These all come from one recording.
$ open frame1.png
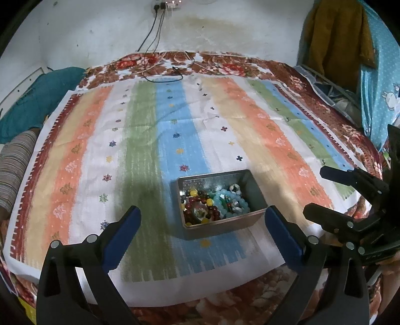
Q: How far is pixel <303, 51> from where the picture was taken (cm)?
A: 85.9 cm
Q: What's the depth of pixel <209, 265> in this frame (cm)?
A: 21.4 cm
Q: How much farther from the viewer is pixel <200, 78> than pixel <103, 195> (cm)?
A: 42.7 cm
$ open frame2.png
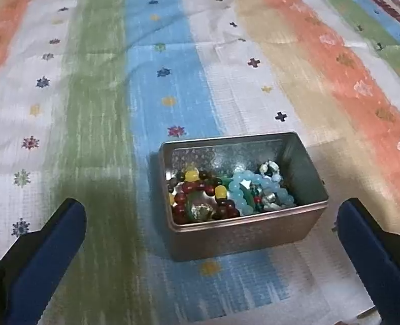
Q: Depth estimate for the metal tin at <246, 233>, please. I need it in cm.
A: 26.1 cm
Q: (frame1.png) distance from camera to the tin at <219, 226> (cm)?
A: 22.5 cm
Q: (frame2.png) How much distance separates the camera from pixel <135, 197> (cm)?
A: 32.0 cm
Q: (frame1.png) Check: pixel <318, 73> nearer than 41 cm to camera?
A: No
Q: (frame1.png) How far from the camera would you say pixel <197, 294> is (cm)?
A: 17.7 cm
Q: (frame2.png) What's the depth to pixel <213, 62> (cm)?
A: 46.6 cm
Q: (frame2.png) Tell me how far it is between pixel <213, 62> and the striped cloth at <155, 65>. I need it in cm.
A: 9.0 cm
